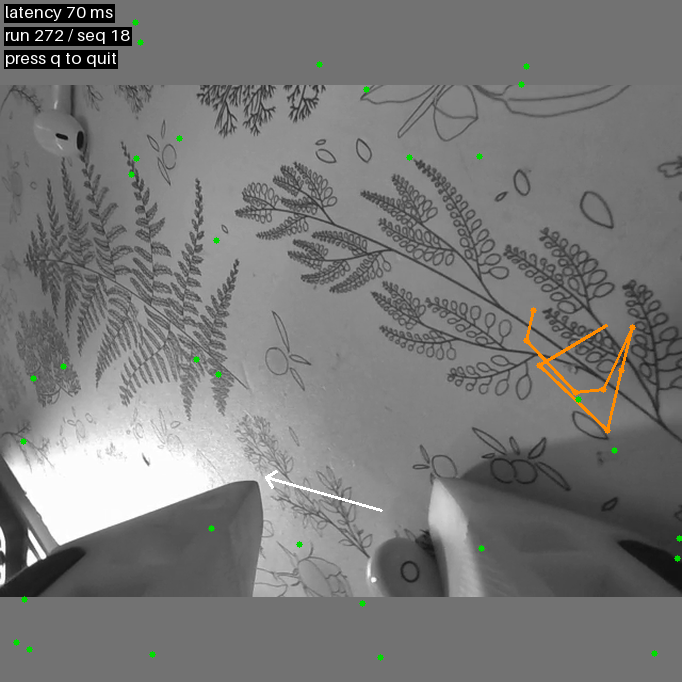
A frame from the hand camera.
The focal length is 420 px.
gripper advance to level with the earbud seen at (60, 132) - 0.10 m
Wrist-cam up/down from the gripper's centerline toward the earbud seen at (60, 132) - up
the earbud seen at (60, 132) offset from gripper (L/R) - 0.10 m left
